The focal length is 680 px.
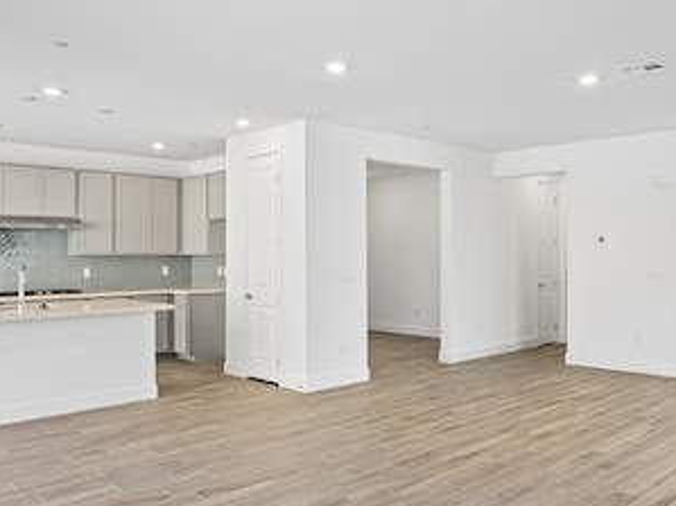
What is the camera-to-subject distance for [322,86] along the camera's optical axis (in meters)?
5.25

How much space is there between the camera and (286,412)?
5.63m

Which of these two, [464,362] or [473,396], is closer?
[473,396]

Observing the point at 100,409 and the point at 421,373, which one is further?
the point at 421,373

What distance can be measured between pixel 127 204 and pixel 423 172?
14.1 feet

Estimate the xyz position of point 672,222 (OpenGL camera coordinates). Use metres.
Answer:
(3.50, 0.31, -7.05)

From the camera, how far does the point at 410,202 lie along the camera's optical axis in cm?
1068

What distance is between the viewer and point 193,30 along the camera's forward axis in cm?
396

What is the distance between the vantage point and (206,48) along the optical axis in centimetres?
429

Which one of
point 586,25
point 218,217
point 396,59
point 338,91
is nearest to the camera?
point 586,25

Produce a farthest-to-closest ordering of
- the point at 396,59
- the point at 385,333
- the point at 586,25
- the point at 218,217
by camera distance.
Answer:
the point at 385,333, the point at 218,217, the point at 396,59, the point at 586,25

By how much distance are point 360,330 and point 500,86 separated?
114 inches

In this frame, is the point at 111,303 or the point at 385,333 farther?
the point at 385,333

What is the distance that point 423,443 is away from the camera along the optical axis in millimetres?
4642

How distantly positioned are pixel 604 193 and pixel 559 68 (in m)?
3.30

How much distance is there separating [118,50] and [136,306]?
7.97 ft

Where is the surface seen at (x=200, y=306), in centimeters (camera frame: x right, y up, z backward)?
(-170, -67, -851)

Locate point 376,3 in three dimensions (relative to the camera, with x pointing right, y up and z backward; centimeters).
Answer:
(20, 126, -351)

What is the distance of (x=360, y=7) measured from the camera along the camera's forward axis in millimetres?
3573

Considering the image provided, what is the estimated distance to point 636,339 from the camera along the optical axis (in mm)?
7330

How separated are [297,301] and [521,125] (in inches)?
112

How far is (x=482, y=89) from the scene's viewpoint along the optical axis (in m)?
5.32

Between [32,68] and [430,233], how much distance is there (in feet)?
21.8
